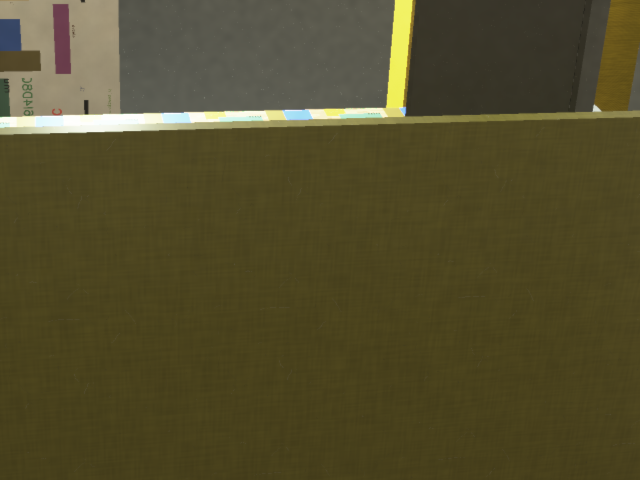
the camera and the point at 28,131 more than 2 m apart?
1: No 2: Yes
1: No
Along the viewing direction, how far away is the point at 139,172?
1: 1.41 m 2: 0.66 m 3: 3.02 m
1: 1.41 m
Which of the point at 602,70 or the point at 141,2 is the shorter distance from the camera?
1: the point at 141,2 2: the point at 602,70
2: the point at 602,70
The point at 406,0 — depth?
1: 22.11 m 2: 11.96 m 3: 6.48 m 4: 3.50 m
4: 3.50 m
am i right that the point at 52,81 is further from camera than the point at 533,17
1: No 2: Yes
2: Yes
